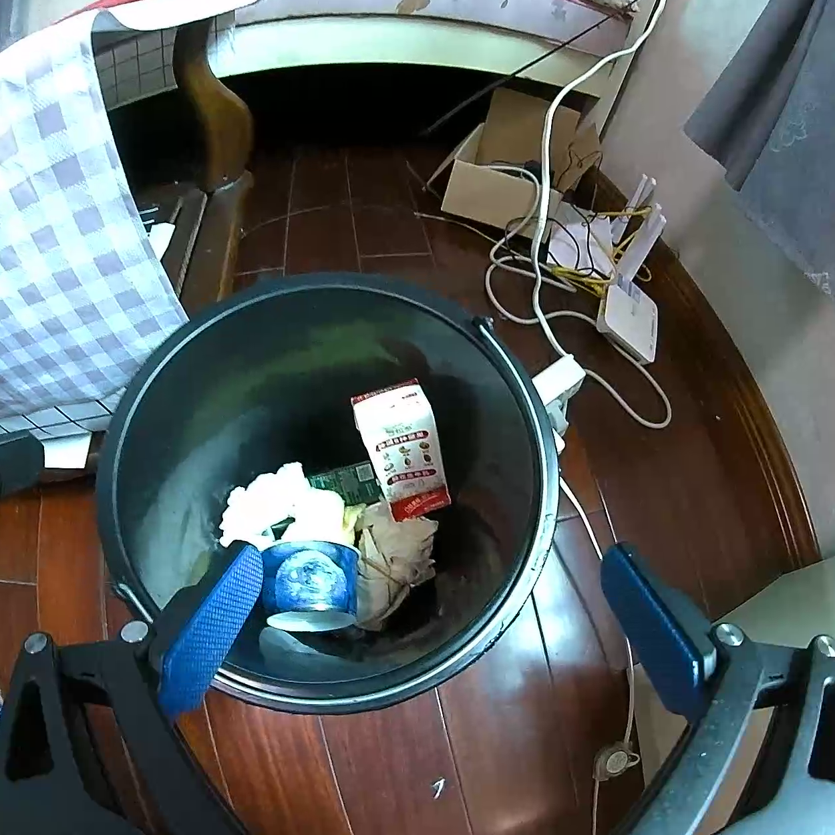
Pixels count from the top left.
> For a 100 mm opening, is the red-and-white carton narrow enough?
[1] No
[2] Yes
[2]
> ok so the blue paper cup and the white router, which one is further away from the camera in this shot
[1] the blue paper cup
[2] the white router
[2]
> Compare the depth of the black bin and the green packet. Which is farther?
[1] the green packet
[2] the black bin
[1]
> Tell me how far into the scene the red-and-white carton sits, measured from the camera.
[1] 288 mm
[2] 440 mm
[1]
